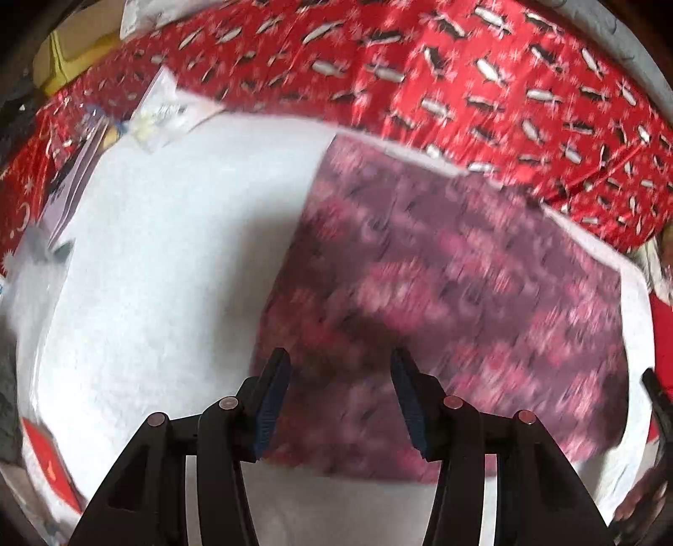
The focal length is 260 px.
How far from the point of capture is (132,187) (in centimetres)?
27.4

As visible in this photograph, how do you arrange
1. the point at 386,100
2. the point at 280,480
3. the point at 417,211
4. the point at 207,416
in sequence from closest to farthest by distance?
the point at 207,416 < the point at 280,480 < the point at 417,211 < the point at 386,100

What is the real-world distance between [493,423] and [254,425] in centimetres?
7.8

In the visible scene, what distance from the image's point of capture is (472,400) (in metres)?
0.153

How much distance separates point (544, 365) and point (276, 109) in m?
0.522

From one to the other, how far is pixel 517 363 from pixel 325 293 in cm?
16.5

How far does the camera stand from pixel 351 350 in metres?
0.176

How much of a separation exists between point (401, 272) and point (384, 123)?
294 mm

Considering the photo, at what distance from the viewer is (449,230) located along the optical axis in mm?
224

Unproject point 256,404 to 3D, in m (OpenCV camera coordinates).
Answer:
(-0.027, 0.039, 0.077)

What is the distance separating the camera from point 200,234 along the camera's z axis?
0.242 metres

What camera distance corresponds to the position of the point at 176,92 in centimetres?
32.9

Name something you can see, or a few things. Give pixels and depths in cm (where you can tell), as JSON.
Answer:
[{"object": "red patterned sheet", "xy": [463, 76]}, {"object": "clear bag", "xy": [164, 114]}, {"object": "purple flowered cloth", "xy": [442, 303], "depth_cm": 19.4}]

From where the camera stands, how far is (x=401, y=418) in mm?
153

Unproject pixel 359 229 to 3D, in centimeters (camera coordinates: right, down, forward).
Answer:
(1.7, -4.8, 21.9)

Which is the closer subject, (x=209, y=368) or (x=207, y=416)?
(x=207, y=416)

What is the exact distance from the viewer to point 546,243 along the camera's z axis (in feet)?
0.743

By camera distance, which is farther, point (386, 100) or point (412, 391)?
point (386, 100)
